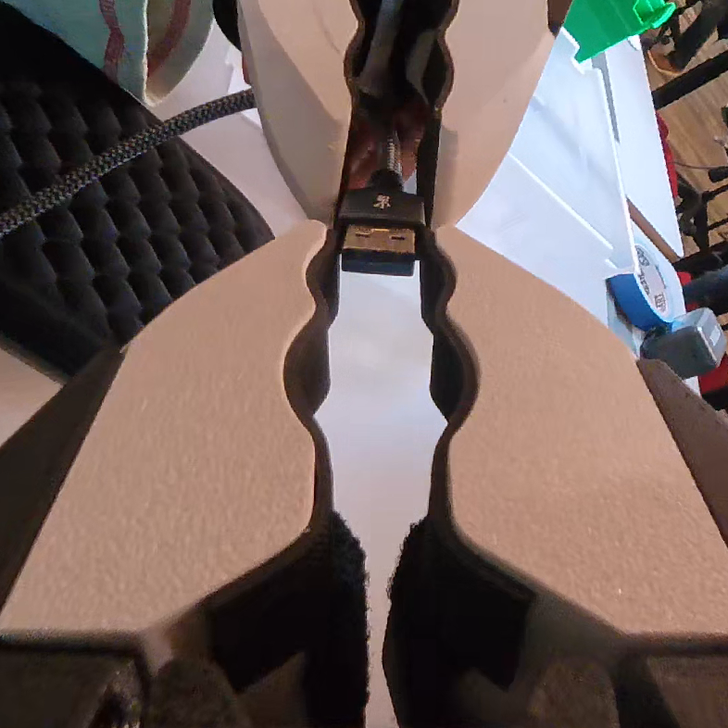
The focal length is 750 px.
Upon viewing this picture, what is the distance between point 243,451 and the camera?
0.08m

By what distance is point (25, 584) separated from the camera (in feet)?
0.23

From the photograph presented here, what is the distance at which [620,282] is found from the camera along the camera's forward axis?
71.5cm

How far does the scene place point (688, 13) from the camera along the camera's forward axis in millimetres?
4302

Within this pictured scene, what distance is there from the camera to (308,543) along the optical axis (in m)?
0.07

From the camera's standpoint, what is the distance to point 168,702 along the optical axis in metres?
0.06
